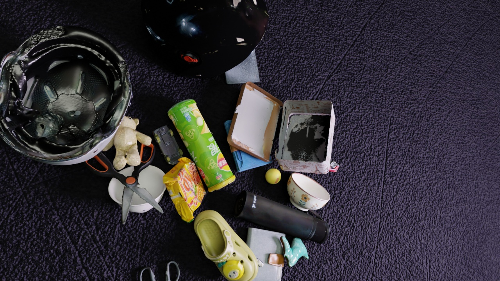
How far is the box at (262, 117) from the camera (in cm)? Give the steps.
Edge pixels: (227, 139), (337, 165)
Real size ≈ 28.4 cm
Size in pixels = √((337 - 227)² + (165 - 139)²) = 113 px
Focal length ≈ 360 px
Depth = focal length · real size / size in pixels = 360 · 28.4 / 113 = 90.5 cm
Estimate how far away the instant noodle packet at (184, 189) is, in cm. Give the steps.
Edge pixels: (170, 169), (193, 219)
Real size ≈ 11.8 cm
Size in pixels = √((193 - 170)² + (219 - 169)²) = 55 px
Depth = focal length · real size / size in pixels = 360 · 11.8 / 55 = 77.2 cm
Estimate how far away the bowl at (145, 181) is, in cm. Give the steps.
Edge pixels: (107, 189), (165, 189)
Real size ≈ 12.4 cm
Size in pixels = 165 - 107 = 58 px
Depth = focal length · real size / size in pixels = 360 · 12.4 / 58 = 77.0 cm
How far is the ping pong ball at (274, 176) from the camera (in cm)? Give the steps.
Edge pixels: (265, 176), (281, 176)
Real size ≈ 4.2 cm
Size in pixels = 281 - 265 = 16 px
Depth = focal length · real size / size in pixels = 360 · 4.2 / 16 = 94.5 cm
